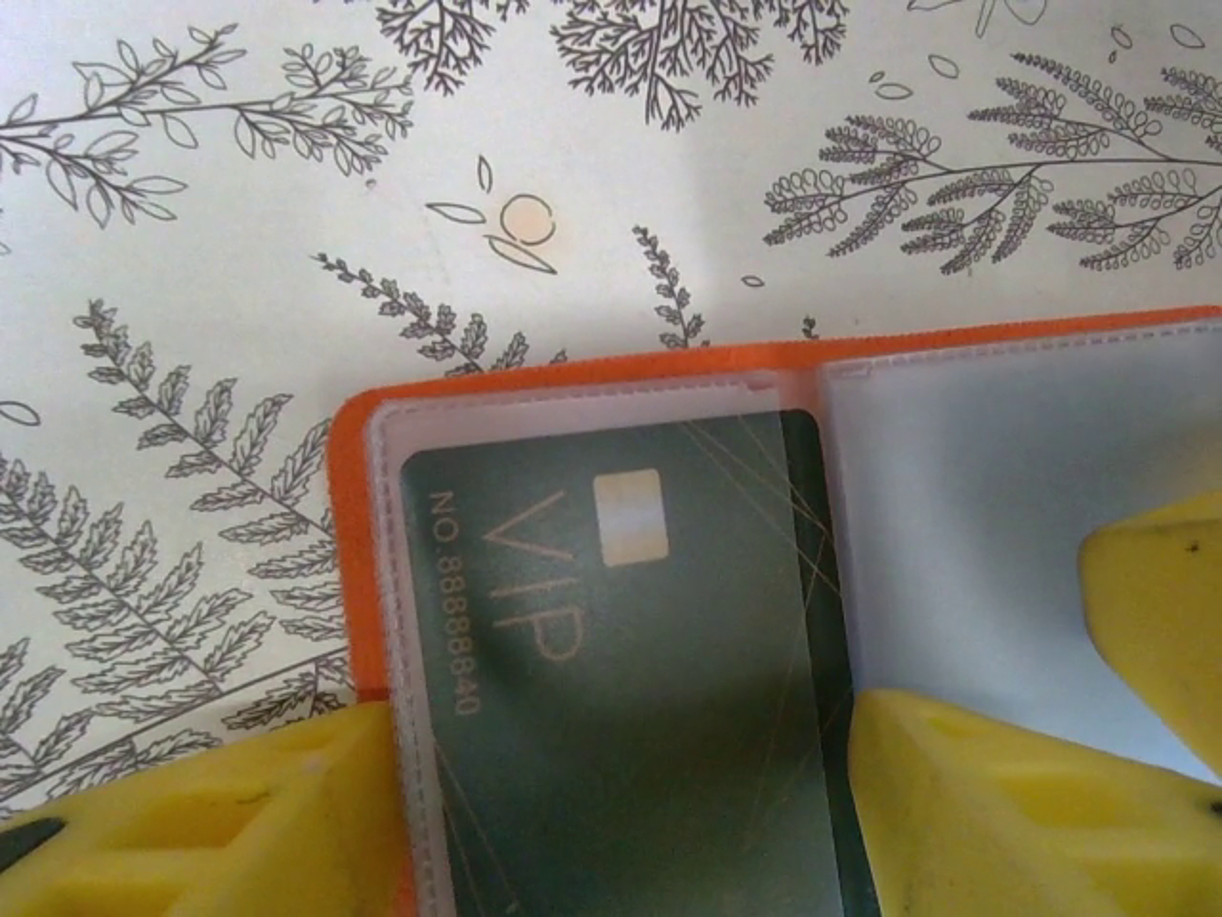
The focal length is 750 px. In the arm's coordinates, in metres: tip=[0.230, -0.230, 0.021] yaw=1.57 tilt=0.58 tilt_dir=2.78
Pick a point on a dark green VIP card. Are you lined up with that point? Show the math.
Dark green VIP card: at (650, 650)
Where the gripper would land: (631, 732)
Offset right in the picture ≈ 0.001 m
Offset up in the picture ≈ 0.011 m
Picture right, in the arm's axes = (cos(yaw), sin(yaw)) = (cos(1.57), sin(1.57)) = (0.001, 1.000)
Picture up, in the arm's axes = (-sin(yaw), cos(yaw)) = (-1.000, 0.001)
Move = offset right × picture right + offset up × picture up = 0.001 × (0.001, 1.000) + 0.011 × (-1.000, 0.001) = (-0.011, 0.001) m
Goal = tip + move = (0.230, -0.230) + (-0.011, 0.001) = (0.219, -0.229) m
Length of the move = √((-0.011)² + 0.001²) = 0.011 m
Lined up (within 0.02 m)? 0.011 < 0.02, so yes
